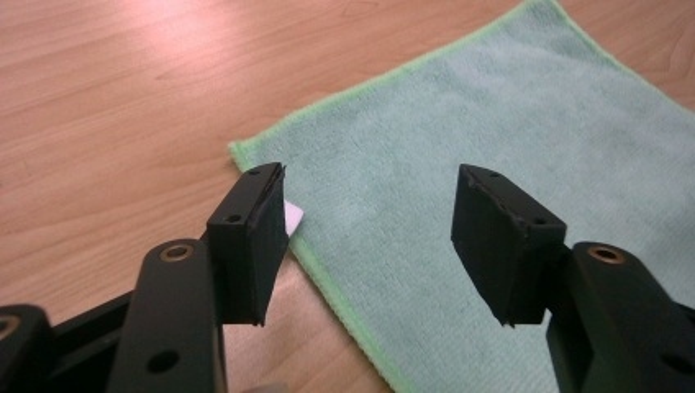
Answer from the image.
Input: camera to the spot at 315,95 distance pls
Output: Around 20.0 centimeters.
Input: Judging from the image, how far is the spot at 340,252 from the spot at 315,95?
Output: Around 9.5 centimeters.
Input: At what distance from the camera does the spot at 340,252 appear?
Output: Around 15.4 centimeters.
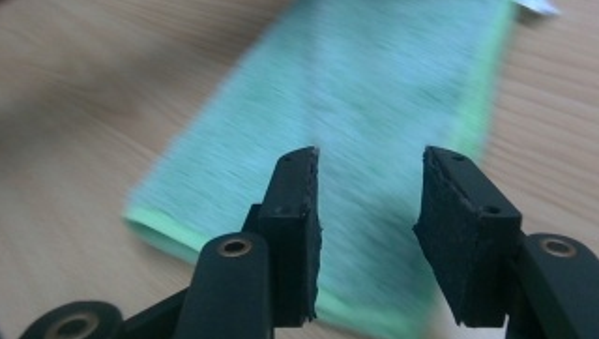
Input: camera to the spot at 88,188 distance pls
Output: Around 20.2 centimeters.
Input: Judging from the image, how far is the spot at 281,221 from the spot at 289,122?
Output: Around 12.5 centimeters.
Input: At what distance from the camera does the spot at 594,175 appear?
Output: Around 14.0 centimeters.
